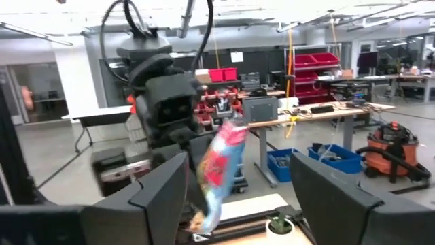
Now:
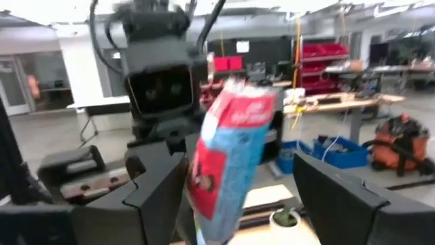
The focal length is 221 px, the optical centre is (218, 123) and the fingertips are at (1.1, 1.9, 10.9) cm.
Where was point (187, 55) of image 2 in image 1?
[191, 87]
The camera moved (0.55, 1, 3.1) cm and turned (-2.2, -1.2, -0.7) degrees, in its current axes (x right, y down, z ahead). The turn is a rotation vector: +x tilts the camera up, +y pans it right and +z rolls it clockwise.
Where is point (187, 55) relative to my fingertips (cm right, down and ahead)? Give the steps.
Same point in image 1: (191, 87)
Lens distortion: small
Corrected for the turn = (191, 87) rotated by (2.2, 1.2, 0.7) degrees = (196, 78)
Shift in y = 78 − 55 = 23 px
Pixels from centre = 78 − 123 = -45 px
Depth = (focal length × move down − pixels from centre × move ahead) ÷ shift = (221 × 1 − (-45) × 3.1) ÷ 23 = (221 − (-139.5)) ÷ 23 = 360.5 ÷ 23 = 15.7 cm
Right of the camera = (x − centre x) × depth ÷ focal length = (187 − 218) × 15.7 ÷ 221 = -2.2 cm
Down from the camera = (y − centre y) × depth ÷ focal length = (55 − 123) × 15.7 ÷ 221 = -4.8 cm
From the fingertips = (right, down, depth) − fingertips = (-2.2, -4.8, 15.7) − (1.1, 1.9, 10.9) = (-3.3, -6.7, 4.8) cm
If I closed now, would that point be between the fingertips? no
